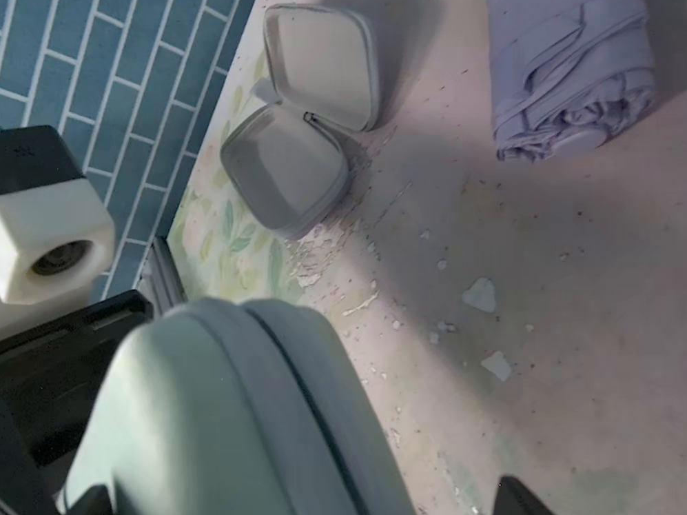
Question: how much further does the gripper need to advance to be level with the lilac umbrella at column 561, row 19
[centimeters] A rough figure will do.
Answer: around 16 cm

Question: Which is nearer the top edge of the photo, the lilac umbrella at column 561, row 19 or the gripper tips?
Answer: the lilac umbrella at column 561, row 19

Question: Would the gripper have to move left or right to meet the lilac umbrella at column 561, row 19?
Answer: right

